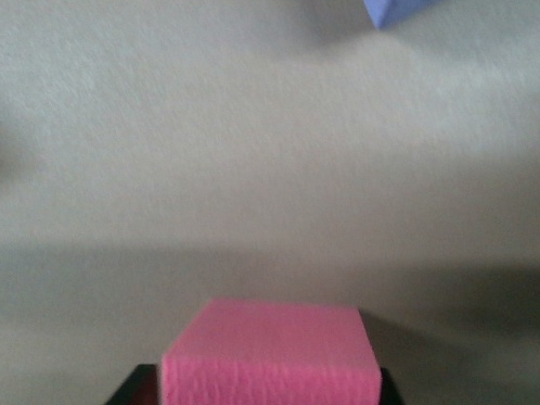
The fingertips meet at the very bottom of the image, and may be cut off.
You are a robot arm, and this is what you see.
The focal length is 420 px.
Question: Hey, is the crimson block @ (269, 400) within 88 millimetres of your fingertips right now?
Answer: Yep

